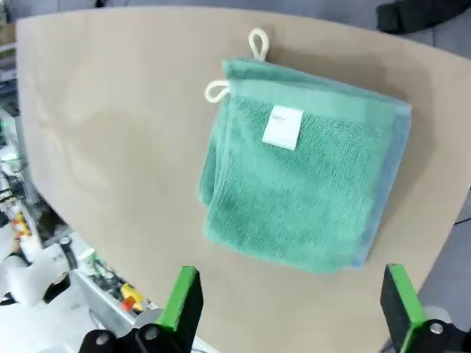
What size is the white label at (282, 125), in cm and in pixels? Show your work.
Physical size ≈ 3.3 cm
Edge pixels: (278, 146), (287, 107)
Size in pixels = √((287 − 278)² + (146 − 107)²) = 40 px
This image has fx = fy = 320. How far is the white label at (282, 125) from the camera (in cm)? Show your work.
Depth = focal length × physical size ÷ size in pixels = 320 × 3.3 ÷ 40 = 26.4 cm
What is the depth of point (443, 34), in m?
0.90
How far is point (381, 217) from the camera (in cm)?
29.1
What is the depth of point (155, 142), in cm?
44.7
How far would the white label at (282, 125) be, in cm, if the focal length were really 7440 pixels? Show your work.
Depth = focal length × physical size ÷ size in pixels = 7440 × 3.3 ÷ 40 = 613.8 cm
